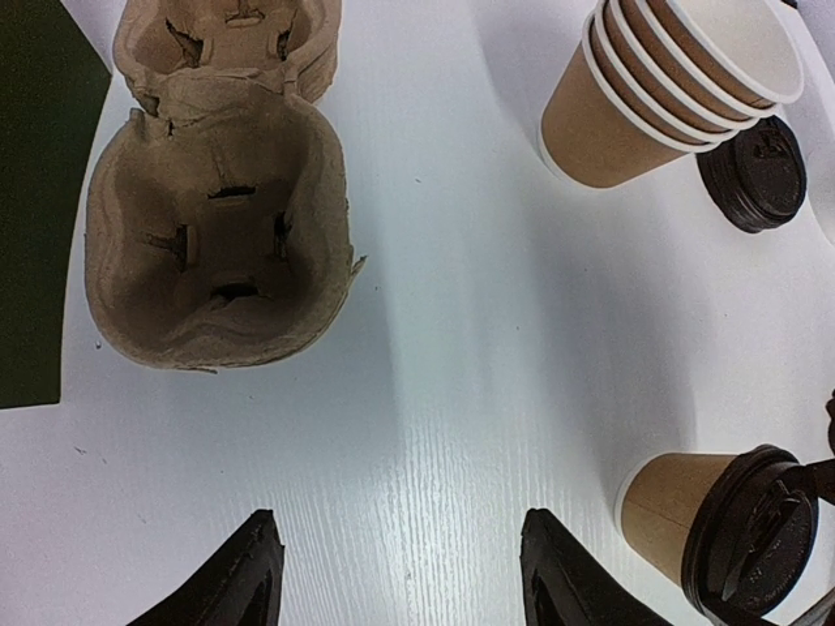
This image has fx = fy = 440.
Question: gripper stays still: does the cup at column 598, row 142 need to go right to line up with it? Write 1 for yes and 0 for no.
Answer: 0

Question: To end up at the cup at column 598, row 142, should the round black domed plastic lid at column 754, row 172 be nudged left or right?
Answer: Left.

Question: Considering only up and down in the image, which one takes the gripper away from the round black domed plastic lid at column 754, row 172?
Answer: Down.

